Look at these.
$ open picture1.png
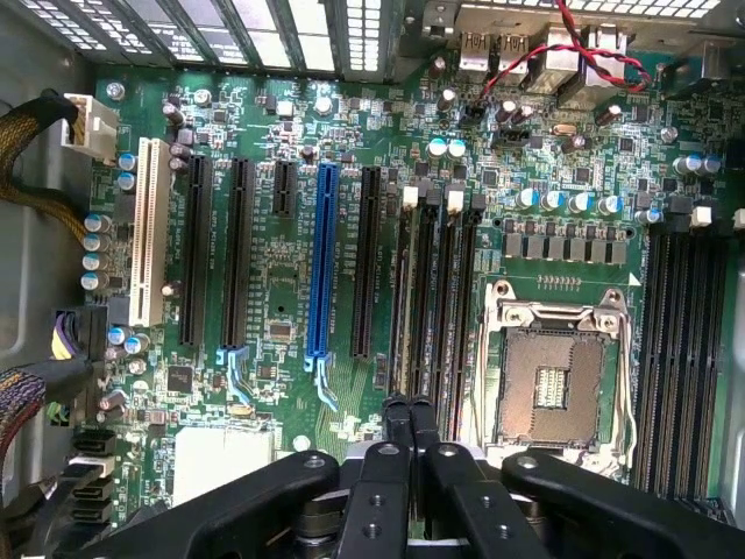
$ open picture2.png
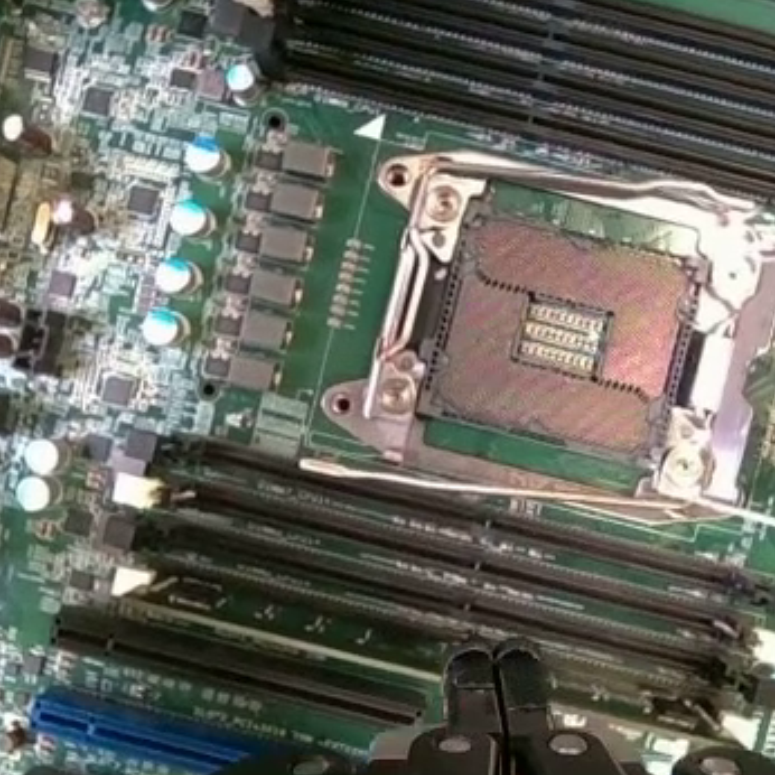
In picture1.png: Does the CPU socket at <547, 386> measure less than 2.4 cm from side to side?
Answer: no
